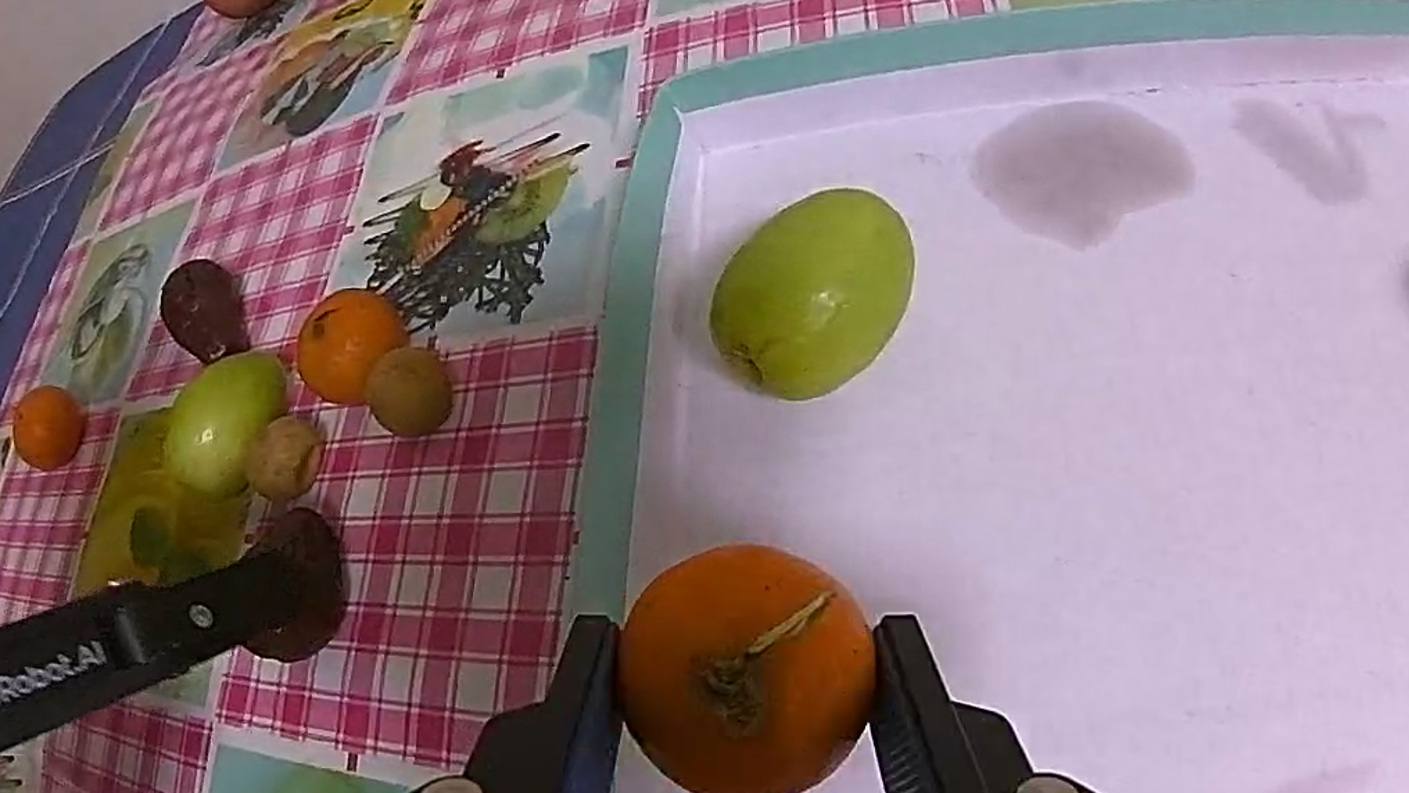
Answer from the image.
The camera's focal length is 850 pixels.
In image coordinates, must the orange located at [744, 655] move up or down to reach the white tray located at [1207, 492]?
Up.
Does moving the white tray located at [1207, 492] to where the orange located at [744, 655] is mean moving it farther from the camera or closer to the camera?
Closer.
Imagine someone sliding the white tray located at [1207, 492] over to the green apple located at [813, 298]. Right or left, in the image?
Left.
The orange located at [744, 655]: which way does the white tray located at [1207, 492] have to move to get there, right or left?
Left.
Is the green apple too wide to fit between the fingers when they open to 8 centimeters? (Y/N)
N.
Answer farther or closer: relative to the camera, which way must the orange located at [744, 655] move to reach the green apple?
Farther.
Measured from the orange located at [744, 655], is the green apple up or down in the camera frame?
Up.
